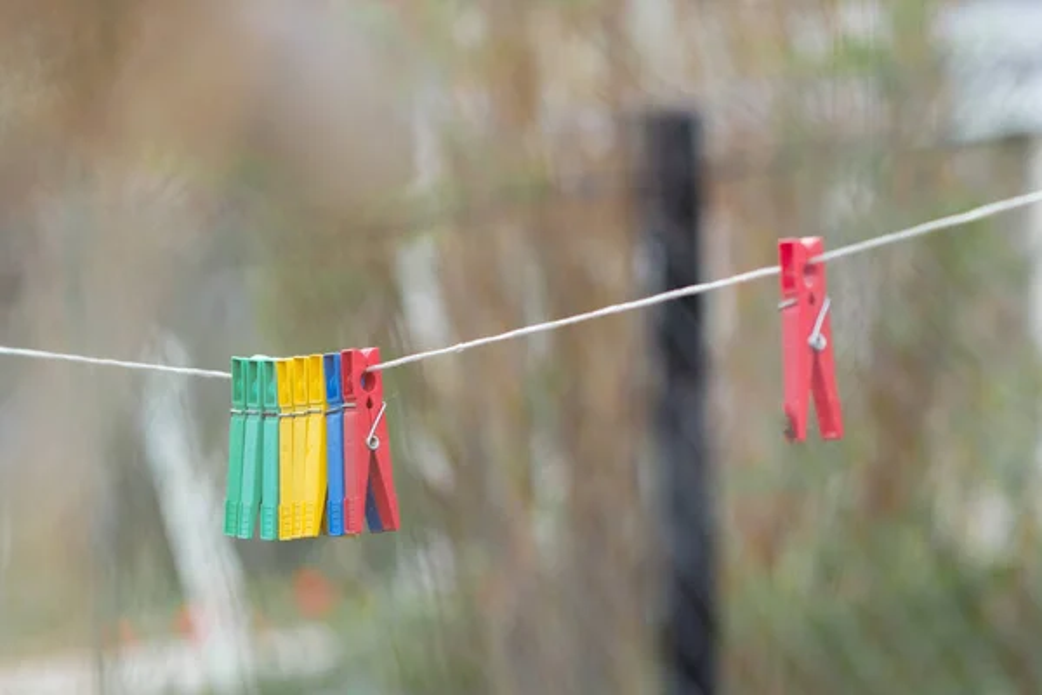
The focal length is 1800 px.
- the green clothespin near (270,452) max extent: 2.7 inches
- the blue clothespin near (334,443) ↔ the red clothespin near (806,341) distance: 7.7 inches
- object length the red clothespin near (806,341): 3.2 inches
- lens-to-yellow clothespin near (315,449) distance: 27.0 inches
